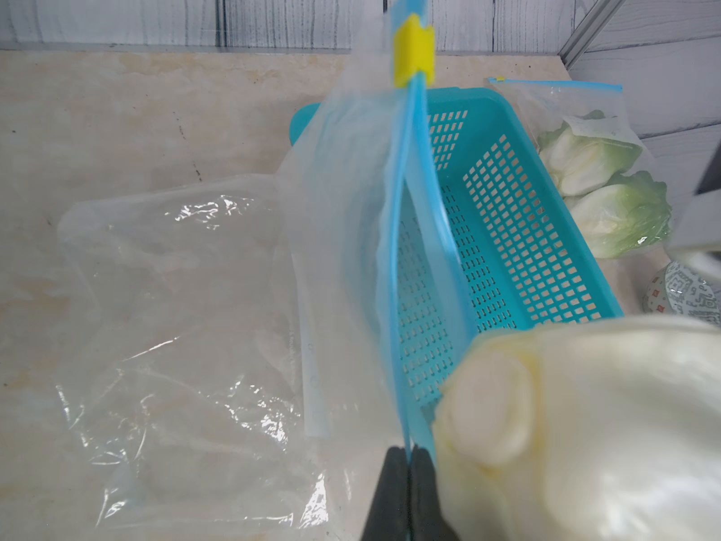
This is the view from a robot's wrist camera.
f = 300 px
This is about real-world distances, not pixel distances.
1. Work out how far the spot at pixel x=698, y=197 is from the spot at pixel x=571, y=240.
about 250 millimeters
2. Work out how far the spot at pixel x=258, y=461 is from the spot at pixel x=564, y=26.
about 791 millimeters
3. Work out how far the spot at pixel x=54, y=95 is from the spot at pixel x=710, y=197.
about 495 millimeters
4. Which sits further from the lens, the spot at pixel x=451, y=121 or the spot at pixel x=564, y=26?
the spot at pixel x=564, y=26
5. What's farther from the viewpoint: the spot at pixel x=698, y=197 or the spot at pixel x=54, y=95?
the spot at pixel x=54, y=95
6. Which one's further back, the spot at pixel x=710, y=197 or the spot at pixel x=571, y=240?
the spot at pixel x=571, y=240
